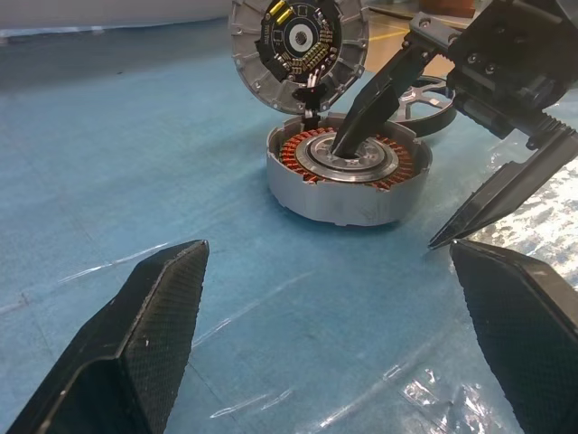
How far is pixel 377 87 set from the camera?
0.648ft

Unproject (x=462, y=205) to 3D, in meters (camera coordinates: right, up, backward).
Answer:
(0.083, 0.006, -0.170)

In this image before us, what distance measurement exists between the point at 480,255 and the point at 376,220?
0.101 m

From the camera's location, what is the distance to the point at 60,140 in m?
0.263

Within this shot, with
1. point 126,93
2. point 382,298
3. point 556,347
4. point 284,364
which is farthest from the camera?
point 126,93

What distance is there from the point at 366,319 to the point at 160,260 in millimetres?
100

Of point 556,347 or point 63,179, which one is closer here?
point 556,347

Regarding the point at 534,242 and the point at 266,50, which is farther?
the point at 266,50

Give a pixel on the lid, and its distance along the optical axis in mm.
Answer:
[298, 43], 218 mm

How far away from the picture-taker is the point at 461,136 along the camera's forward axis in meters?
0.299

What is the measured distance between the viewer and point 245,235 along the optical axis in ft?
0.621

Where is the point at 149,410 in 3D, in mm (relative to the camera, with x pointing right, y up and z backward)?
(-26, -36, -66)

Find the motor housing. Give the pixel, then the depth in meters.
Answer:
(348, 176), 0.187 meters

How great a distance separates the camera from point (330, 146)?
0.685 feet

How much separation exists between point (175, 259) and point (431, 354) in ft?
0.360

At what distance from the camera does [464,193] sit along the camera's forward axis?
9.11 inches

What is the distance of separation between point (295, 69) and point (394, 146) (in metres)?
0.078

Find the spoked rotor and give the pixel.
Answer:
[433, 99]

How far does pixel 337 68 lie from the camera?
225 mm

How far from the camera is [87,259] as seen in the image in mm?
173
